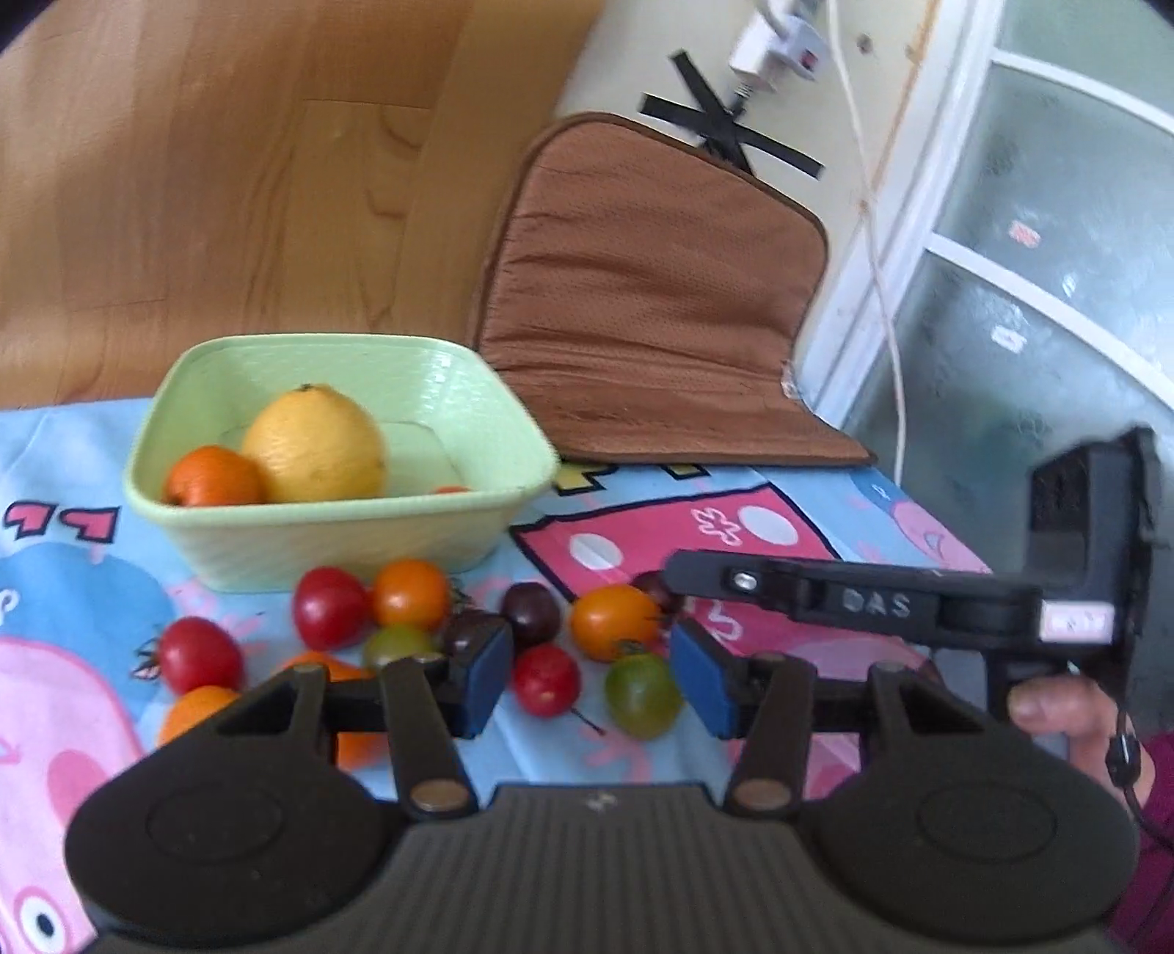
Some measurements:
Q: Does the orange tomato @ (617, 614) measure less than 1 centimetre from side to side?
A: no
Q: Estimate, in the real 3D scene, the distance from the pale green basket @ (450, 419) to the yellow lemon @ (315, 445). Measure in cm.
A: 12.0 centimetres
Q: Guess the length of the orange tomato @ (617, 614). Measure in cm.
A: 3.5 centimetres
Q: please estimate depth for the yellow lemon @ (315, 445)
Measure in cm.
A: 18.4 centimetres
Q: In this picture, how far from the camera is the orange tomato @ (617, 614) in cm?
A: 19.9 centimetres
